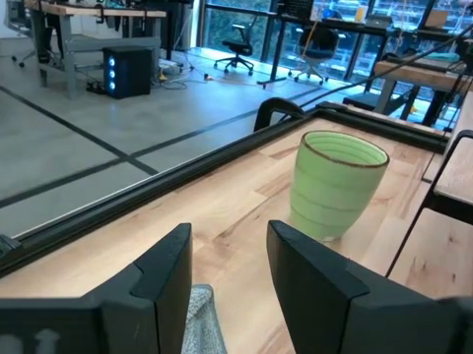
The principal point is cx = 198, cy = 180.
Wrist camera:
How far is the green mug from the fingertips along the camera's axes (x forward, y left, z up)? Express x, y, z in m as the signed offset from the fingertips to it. (0.188, -0.123, 0.035)
